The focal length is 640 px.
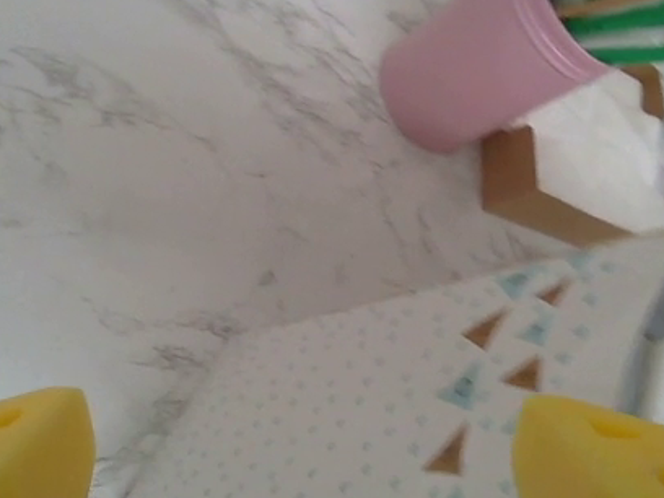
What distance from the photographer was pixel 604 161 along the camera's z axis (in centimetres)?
59.3

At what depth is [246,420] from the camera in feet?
0.912

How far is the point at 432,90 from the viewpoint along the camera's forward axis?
18.90 inches

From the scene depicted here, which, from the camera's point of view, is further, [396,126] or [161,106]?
[396,126]

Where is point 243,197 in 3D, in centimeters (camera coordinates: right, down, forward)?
(-5.9, -3.4, 41.6)

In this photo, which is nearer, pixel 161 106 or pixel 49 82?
pixel 49 82

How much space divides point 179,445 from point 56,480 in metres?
0.252

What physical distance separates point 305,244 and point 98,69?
0.174 m

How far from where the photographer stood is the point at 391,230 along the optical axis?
48.4cm

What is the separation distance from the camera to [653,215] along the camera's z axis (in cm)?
60.8

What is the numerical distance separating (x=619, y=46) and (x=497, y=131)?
0.558 ft

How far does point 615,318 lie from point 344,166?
0.328 metres

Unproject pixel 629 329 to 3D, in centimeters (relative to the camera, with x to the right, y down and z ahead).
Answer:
(7.0, 1.9, 15.5)

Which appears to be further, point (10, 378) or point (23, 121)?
point (23, 121)

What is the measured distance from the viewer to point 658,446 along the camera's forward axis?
0.076m

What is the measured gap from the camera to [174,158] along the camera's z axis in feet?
1.296

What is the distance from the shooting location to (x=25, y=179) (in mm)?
339

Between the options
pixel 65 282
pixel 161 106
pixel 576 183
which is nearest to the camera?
pixel 65 282

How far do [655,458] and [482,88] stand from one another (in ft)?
1.348

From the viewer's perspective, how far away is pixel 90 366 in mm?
336

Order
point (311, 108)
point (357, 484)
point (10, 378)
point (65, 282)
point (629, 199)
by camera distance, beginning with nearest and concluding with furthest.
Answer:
point (357, 484)
point (10, 378)
point (65, 282)
point (311, 108)
point (629, 199)

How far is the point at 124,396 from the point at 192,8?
263 millimetres

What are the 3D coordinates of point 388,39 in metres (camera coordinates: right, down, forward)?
(0.047, -0.178, 0.536)
